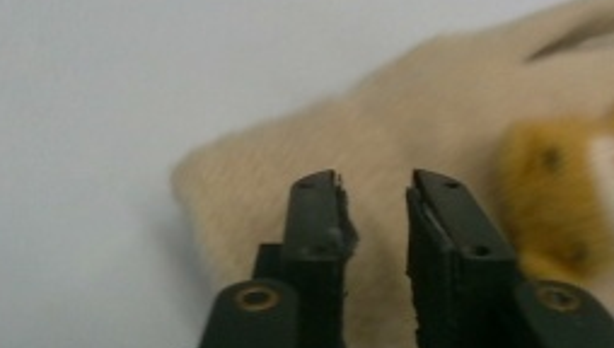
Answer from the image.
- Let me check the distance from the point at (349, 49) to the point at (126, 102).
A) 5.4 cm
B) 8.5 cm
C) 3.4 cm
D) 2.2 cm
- B) 8.5 cm
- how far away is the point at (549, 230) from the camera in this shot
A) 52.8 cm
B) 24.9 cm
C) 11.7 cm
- C) 11.7 cm
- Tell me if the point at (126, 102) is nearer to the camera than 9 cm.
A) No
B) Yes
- A) No
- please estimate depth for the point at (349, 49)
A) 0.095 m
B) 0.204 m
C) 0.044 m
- B) 0.204 m
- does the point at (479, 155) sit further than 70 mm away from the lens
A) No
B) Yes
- B) Yes
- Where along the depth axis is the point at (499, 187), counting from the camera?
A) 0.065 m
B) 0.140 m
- B) 0.140 m
